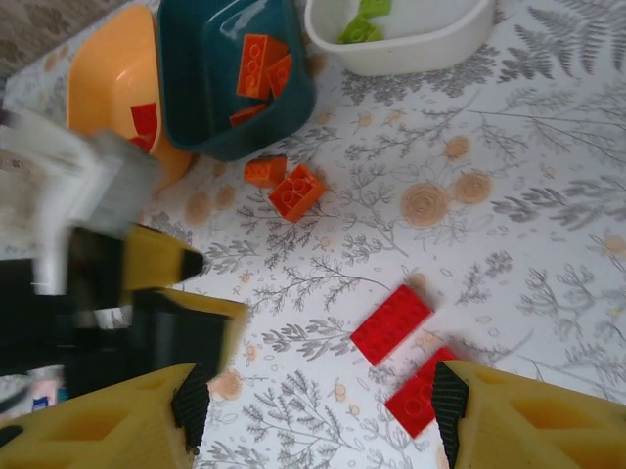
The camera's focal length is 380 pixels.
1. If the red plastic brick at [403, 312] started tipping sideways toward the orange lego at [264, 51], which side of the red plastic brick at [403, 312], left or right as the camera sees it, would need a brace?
left
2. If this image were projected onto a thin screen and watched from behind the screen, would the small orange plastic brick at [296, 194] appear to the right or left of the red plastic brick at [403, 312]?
right
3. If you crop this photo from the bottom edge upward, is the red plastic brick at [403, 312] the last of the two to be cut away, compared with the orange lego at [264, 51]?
no
